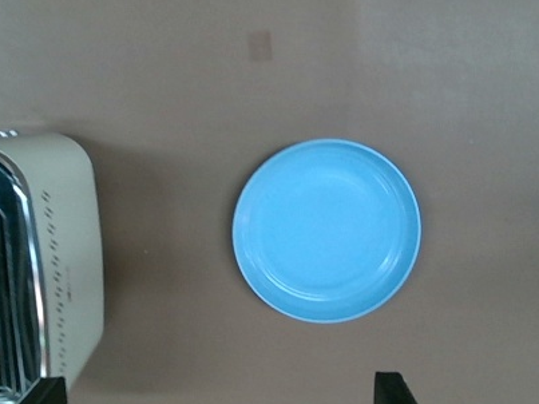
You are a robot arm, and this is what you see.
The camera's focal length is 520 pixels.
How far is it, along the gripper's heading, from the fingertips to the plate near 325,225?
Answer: Approximately 39.6 centimetres.
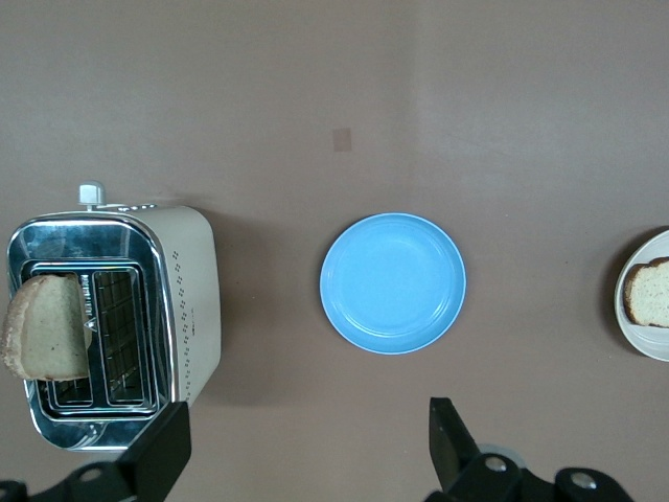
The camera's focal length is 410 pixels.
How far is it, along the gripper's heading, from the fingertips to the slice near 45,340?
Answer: Approximately 20.2 centimetres.
